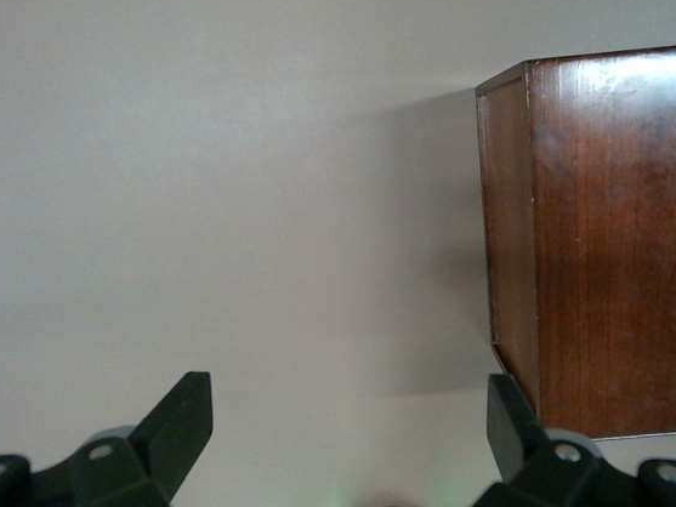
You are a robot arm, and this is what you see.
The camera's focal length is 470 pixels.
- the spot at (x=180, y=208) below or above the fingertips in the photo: above
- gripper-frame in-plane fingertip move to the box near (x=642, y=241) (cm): right 23.4; up 2.4
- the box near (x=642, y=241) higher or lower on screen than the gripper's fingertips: higher
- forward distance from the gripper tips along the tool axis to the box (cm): 23.6
